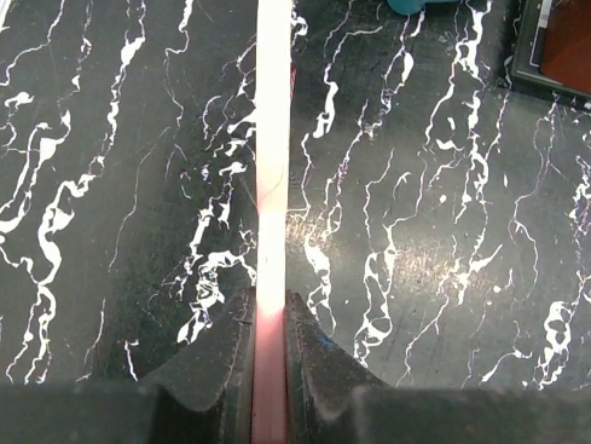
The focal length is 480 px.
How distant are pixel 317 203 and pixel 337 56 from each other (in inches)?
5.24

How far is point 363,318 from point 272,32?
296 millimetres

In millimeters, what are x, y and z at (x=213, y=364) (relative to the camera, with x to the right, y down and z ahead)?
(-15, 26, 86)

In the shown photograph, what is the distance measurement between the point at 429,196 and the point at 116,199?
0.877 ft

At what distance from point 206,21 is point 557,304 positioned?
39.4 cm

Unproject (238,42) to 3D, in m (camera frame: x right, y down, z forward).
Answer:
(-0.050, -0.156, 0.419)

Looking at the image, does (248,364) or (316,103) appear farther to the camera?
(316,103)

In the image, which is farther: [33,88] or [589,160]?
[589,160]

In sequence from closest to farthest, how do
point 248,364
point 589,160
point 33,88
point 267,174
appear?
1. point 248,364
2. point 267,174
3. point 33,88
4. point 589,160

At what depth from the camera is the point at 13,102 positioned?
0.394 metres

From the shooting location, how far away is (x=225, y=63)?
415 millimetres

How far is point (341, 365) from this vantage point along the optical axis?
8.7cm

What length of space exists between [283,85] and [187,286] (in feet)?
0.910

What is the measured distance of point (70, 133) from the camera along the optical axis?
395mm

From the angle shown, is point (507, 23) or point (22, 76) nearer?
point (22, 76)

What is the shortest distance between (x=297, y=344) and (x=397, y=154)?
0.342 metres

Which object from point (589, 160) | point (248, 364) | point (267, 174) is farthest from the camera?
point (589, 160)

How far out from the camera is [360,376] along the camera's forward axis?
0.083 m

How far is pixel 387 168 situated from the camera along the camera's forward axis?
417mm

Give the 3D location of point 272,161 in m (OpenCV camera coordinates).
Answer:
(-0.007, -0.017, 0.138)

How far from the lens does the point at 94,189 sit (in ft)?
1.283

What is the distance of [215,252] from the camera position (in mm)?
394

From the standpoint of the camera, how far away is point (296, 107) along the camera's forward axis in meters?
0.416
